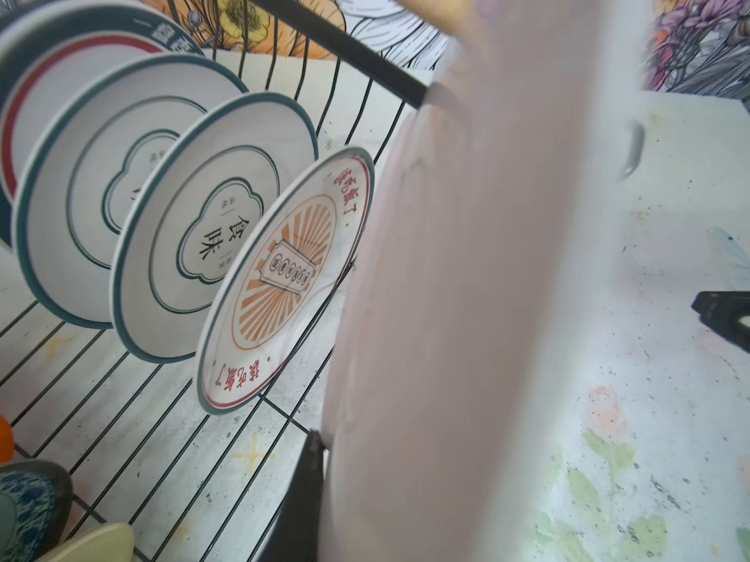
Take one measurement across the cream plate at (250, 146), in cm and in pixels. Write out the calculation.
Actual span ≈ 14.9 cm
Opposite edges: (124, 341), (279, 94)
Span in pixels = √((279 − 124)² + (341 − 94)²) = 292 px
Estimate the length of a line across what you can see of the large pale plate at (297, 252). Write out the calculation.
Actual span ≈ 15.9 cm
Opposite edges: (201, 403), (363, 149)
Span in pixels = √((363 − 201)² + (403 − 149)²) = 301 px
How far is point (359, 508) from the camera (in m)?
0.071
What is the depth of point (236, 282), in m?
0.143
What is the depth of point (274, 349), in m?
0.255
